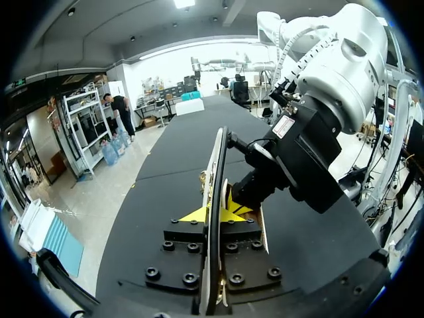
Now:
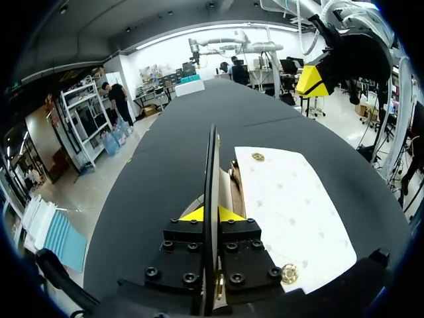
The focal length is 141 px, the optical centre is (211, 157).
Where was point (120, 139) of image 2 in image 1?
[119, 149]
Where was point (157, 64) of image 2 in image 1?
[159, 76]
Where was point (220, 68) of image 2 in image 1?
[220, 83]
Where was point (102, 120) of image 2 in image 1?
[102, 128]
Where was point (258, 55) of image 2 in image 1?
[258, 73]
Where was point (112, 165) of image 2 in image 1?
[110, 175]
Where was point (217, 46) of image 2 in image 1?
[218, 64]
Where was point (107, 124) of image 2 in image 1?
[107, 133]
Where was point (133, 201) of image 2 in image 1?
[139, 226]
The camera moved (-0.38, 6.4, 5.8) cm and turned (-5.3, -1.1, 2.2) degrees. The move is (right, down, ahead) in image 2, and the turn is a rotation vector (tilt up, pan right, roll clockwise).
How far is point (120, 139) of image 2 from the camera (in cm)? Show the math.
Same point in image 1: (119, 149)
Lens distortion: too large to triangulate
Depth ≈ 278.3 cm
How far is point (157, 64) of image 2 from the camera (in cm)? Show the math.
Same point in image 1: (159, 76)
Lens distortion: too large to triangulate
Depth ≈ 419.9 cm
